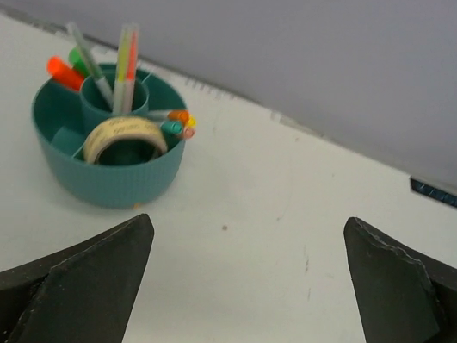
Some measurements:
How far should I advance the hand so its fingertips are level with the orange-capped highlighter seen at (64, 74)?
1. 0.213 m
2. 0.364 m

1.

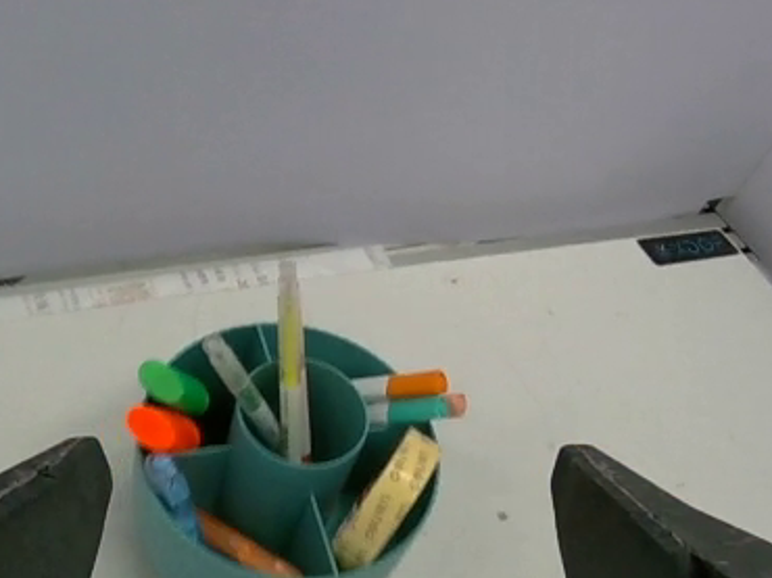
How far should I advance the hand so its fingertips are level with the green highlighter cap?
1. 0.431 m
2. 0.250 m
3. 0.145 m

3.

